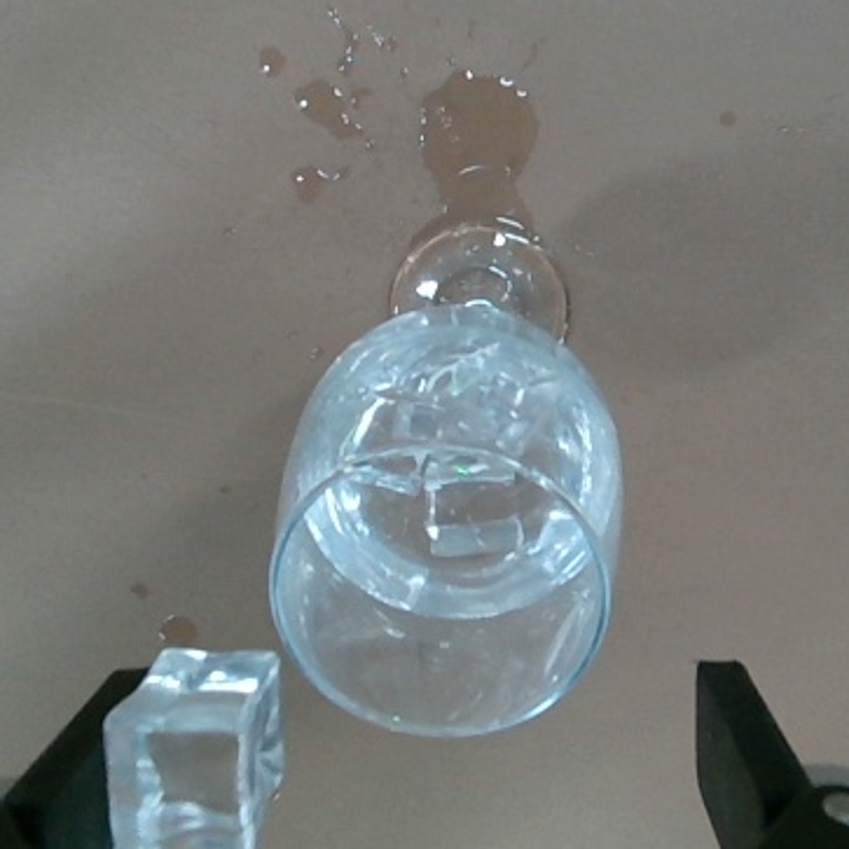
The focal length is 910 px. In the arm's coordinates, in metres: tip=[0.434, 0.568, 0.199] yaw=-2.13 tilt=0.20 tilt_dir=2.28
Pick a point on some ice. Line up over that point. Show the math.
Ice: at (192, 744)
Going straight down, the gripper lands at: (447, 592)
Offset right in the image ≈ -0.033 m
Offset up in the image ≈ 0.009 m, ignoring height (the point only appears below the landing spot because of the viewpoint)
Image right, in the arm's axes = (cos(yaw), sin(yaw)) = (cos(-2.13), sin(-2.13)) = (-0.531, -0.848)
Image up, in the arm's axes = (-sin(yaw), cos(yaw)) = (0.848, -0.531)
Move = offset right × image right + offset up × image up = -0.033 × (-0.531, -0.848) + 0.009 × (0.848, -0.531) = (0.025, 0.023) m
New position = tip + move = (0.434, 0.568) + (0.025, 0.023) = (0.459, 0.591) m
Length of the move = √(0.025² + 0.023²) = 0.034 m
Already lined up (within 0.02 m)? 0.034 ≥ 0.02, so no
